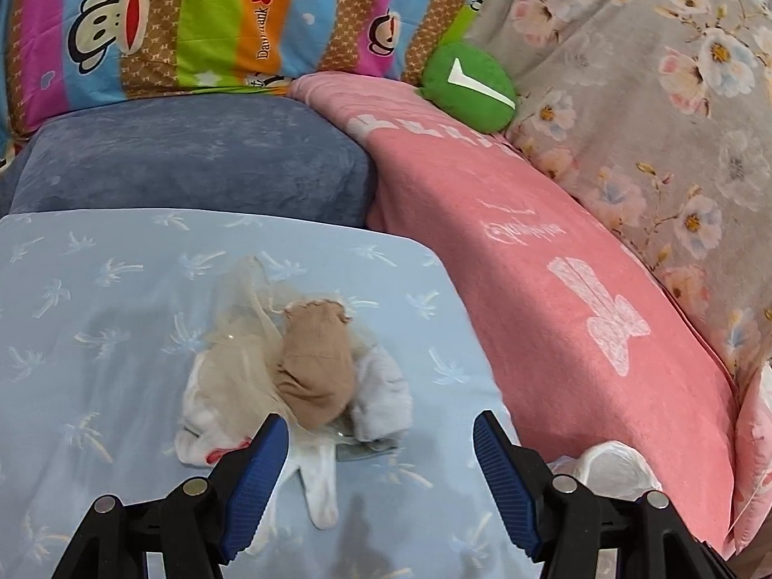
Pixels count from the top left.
Give me the range from the camera to the green round cushion. Give it in mm. No need to be exact.
~885 millimetres
In terms of distance to the camera, which is greater: the tan ribbed sock or the pink blanket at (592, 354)?
The pink blanket
How wide does the tan ribbed sock measure? Give it in mm. No need to be exact.
~51 millimetres
